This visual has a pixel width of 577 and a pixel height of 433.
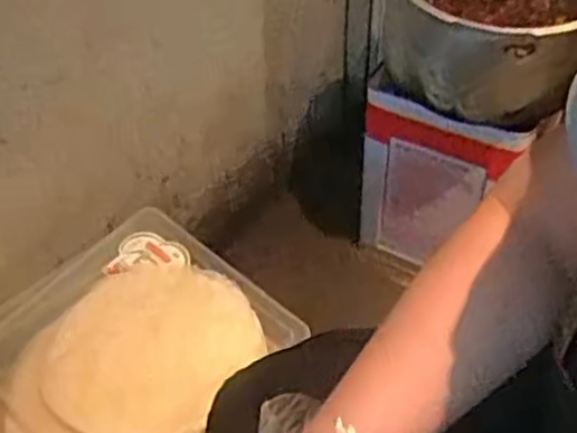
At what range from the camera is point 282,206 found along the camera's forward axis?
1417 millimetres

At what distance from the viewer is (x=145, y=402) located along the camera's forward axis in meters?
0.85

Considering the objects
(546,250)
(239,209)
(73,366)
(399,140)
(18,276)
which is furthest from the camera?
(239,209)

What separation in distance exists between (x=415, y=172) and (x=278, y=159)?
0.30 m

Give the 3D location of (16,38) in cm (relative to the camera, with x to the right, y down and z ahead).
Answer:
(-29.6, -19.3, 85.9)

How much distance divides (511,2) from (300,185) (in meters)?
0.47

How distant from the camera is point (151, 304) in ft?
3.03

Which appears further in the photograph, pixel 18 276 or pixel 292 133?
pixel 292 133

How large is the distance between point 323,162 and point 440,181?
0.33 metres

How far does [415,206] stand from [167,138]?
1.274 ft

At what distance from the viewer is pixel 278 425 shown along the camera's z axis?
0.44 metres

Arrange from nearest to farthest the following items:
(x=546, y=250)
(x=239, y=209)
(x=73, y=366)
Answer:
(x=546, y=250) → (x=73, y=366) → (x=239, y=209)

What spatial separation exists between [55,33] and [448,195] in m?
0.60

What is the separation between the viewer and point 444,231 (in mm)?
1231

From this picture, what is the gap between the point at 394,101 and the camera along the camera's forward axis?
42.79 inches

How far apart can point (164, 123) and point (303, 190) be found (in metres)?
0.39

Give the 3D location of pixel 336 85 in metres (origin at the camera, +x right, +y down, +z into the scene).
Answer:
(0.084, -0.231, 1.424)

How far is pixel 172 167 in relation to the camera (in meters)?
1.15

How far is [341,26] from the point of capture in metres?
1.41

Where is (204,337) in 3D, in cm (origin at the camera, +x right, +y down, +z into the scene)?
(-9.7, 13.8, 90.2)

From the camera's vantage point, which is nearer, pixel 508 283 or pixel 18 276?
pixel 508 283

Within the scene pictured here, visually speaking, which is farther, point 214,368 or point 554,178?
point 214,368

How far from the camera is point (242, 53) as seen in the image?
1.25 metres
